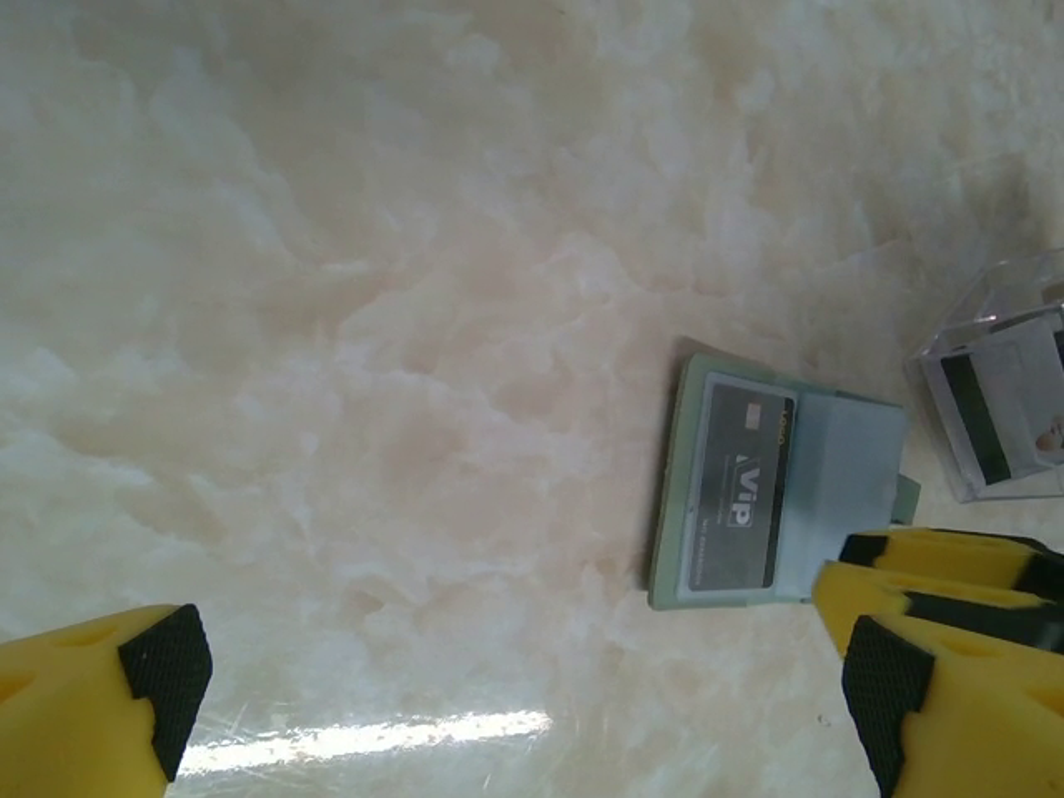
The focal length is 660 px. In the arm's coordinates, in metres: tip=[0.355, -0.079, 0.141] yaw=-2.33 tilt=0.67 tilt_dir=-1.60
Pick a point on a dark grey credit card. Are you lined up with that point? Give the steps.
Dark grey credit card: at (733, 541)
Spot straight below the gripper: (318, 501)
Gap right in the picture ≈ 0.170 m
Gap up in the picture ≈ -0.029 m
Picture right, in the arm's axes = (cos(yaw), sin(yaw)) = (cos(-2.33), sin(-2.33)) = (-0.688, -0.725)
Picture up, in the arm's axes = (-sin(yaw), cos(yaw)) = (0.725, -0.688)
Move = gap right × picture right + gap up × picture up = 0.170 × (-0.688, -0.725) + (-0.029) × (0.725, -0.688) = (-0.138, -0.103) m
New position = tip + move = (0.355, -0.079) + (-0.138, -0.103) = (0.217, -0.182) m
Distance to move = √((-0.138)² + (-0.103)²) = 0.172 m
Lined up (within 0.02 m)? 0.172 ≥ 0.02, so no
